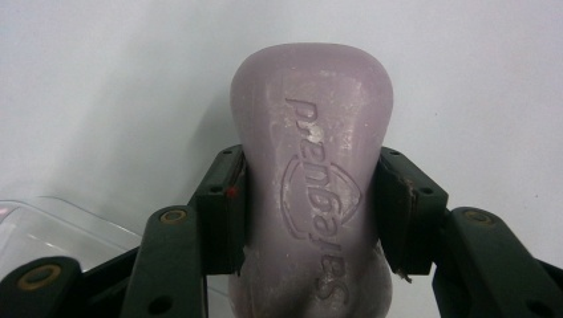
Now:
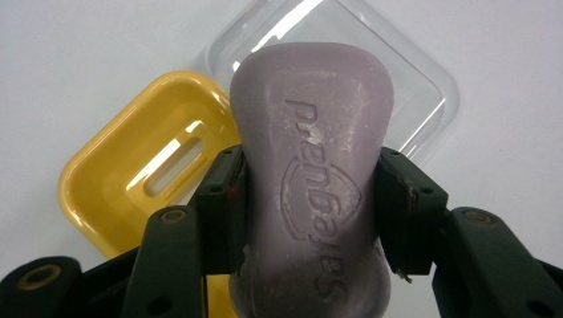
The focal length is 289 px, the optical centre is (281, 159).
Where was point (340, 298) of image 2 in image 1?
moved
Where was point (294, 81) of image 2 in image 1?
moved
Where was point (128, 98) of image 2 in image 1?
out of view
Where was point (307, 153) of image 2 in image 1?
moved
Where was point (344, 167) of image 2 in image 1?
moved
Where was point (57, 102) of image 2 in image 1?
out of view
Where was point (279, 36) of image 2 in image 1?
hidden
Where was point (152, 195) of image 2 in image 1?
out of view
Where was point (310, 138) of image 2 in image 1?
moved
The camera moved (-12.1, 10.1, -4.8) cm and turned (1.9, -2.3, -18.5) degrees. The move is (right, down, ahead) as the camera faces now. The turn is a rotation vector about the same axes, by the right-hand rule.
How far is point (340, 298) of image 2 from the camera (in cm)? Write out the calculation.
Same point in image 1: it moved, so can't triangulate
Estimated depth ≈ 6.9 cm
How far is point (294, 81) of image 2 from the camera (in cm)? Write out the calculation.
Same point in image 1: it moved, so can't triangulate
Estimated depth ≈ 7.4 cm
